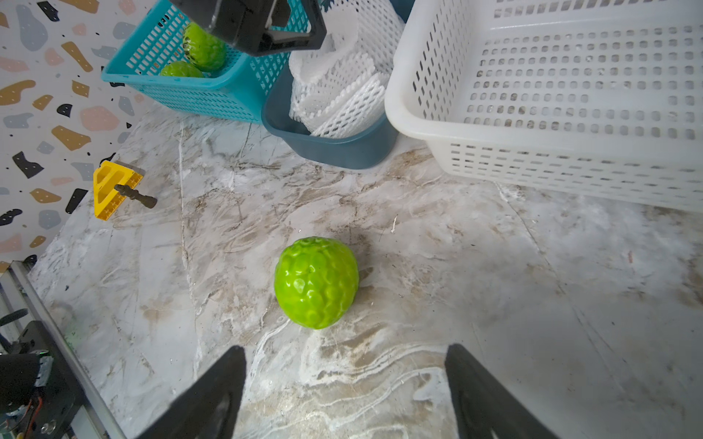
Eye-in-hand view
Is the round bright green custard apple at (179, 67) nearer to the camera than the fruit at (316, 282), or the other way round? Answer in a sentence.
Looking at the fruit at (316, 282) and the round bright green custard apple at (179, 67), what sits nearer the lens is the fruit.

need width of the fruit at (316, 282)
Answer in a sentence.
The span of the fruit at (316, 282) from edge to edge is 6.9 centimeters.

